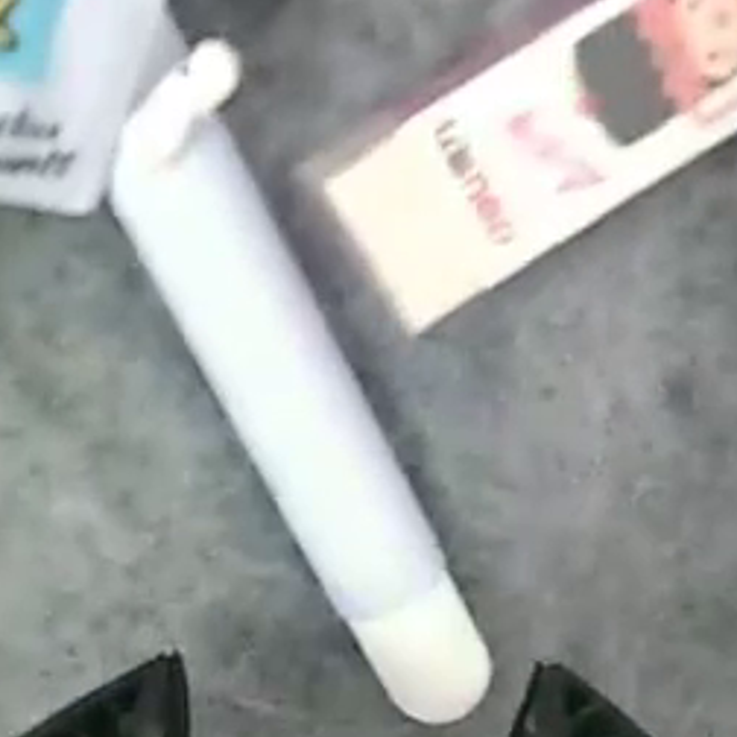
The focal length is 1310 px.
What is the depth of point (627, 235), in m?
0.134
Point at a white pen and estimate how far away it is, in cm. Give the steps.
Position in the image: (293, 384)
Opposite edges: (157, 90), (424, 723)
Size in the image = √((424 − 157)² + (723 − 90)²) = 687 px
Actual size ≈ 6.8 cm
Distance = focal length × actual size / size in the image = 1310 × 6.8 / 687 = 13.0 cm
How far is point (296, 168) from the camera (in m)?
0.127
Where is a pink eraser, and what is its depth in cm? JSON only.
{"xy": [659, 57], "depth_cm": 11.2}
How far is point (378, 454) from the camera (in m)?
0.129
